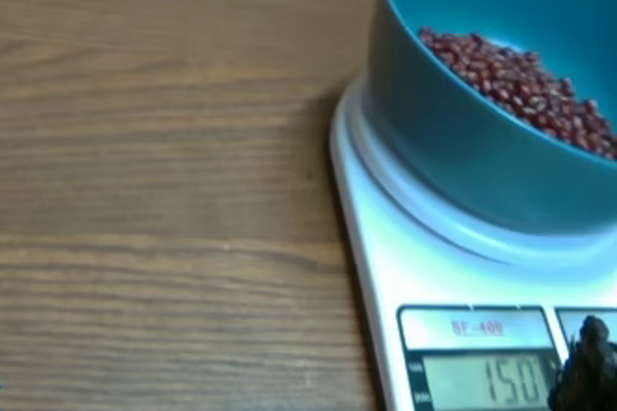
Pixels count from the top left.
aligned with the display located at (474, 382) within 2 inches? No.
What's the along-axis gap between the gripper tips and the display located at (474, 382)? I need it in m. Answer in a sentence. Looking down the gripper's axis, the fingertips are behind the display located at (474, 382) by 0.094 meters.
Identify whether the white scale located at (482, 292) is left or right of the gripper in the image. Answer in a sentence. To bring the tool in line with the white scale located at (482, 292), nudge it right.
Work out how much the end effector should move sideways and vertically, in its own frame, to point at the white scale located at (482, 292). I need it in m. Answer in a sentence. To center the white scale located at (482, 292) on the tool axis, the gripper moves 0.080 meters to the right and 0.088 meters down.
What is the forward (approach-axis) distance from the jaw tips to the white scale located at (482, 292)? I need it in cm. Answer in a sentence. The gripper's remaining advance to be level with the white scale located at (482, 292) is 12.7 centimeters.
